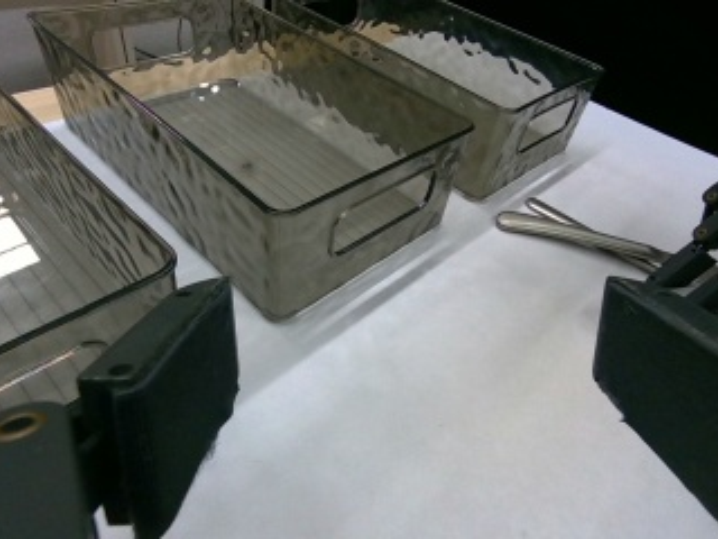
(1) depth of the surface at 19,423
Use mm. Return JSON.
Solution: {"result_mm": 64}
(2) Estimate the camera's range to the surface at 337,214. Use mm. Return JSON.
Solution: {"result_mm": 239}
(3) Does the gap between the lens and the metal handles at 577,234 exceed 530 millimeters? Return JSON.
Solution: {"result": false}
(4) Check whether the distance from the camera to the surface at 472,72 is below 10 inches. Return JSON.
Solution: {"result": false}
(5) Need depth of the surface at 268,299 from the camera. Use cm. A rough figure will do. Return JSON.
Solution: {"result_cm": 25}
